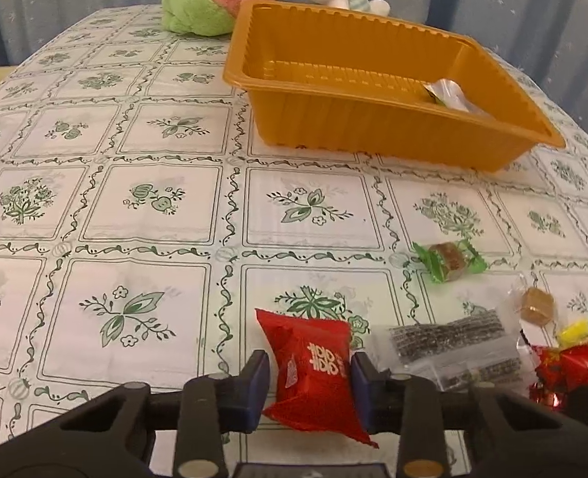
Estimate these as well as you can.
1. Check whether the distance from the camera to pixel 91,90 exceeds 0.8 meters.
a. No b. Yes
a
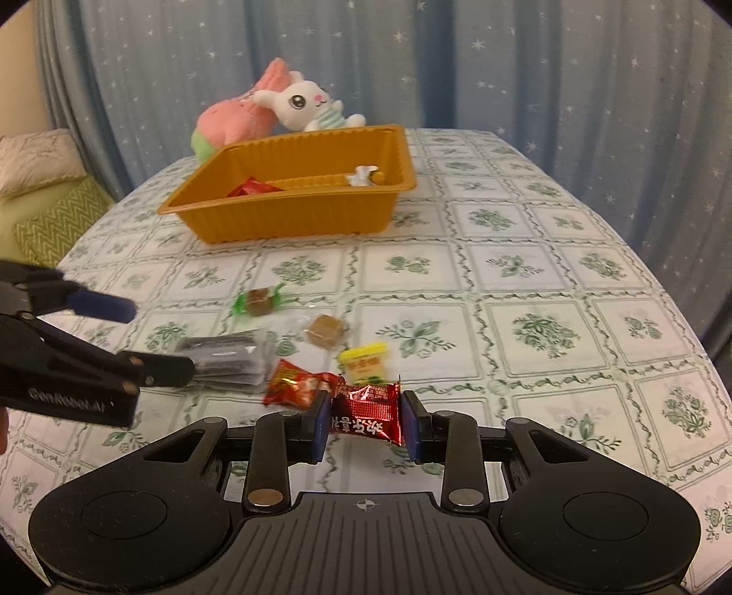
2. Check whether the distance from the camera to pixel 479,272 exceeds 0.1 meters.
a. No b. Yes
b
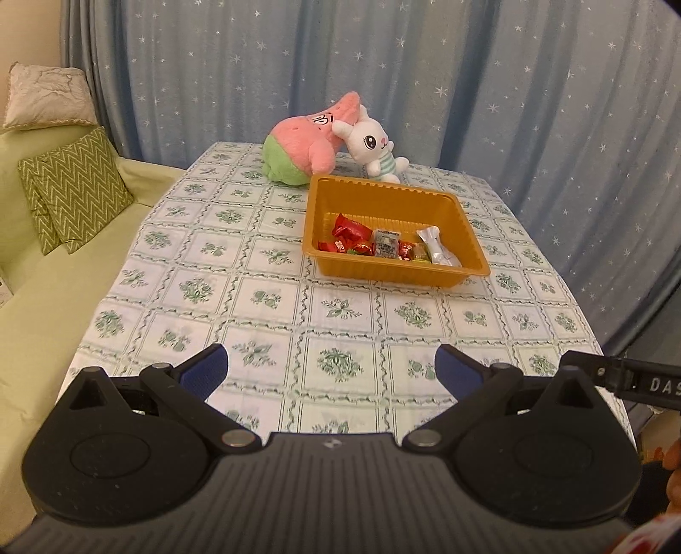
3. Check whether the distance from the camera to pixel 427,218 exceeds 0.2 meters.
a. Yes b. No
a
